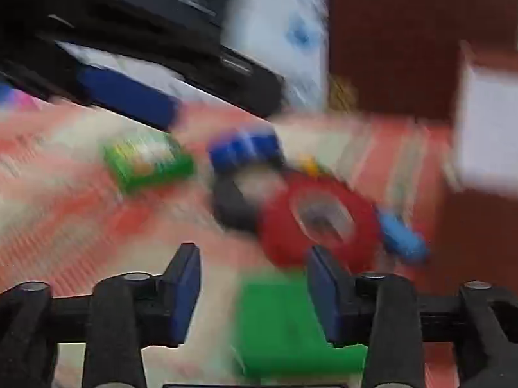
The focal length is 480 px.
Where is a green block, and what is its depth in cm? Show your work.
Location: (148, 158)
Edges: (109, 169), (185, 149)
Apparent size = sqrt((185 - 109)**2 + (169 - 149)**2) = 79 px
Real size ~ 6.2 cm
Depth = focal length * real size / apparent size = 480 * 6.2 / 79 = 37.7 cm
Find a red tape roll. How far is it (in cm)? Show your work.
Location: (316, 210)
Edges: (261, 217), (380, 228)
Apparent size = sqrt((380 - 261)**2 + (228 - 217)**2) = 120 px
Real size ~ 7.4 cm
Depth = focal length * real size / apparent size = 480 * 7.4 / 120 = 29.6 cm
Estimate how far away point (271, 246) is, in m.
0.28
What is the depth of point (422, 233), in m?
0.30
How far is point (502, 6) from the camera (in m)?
0.41
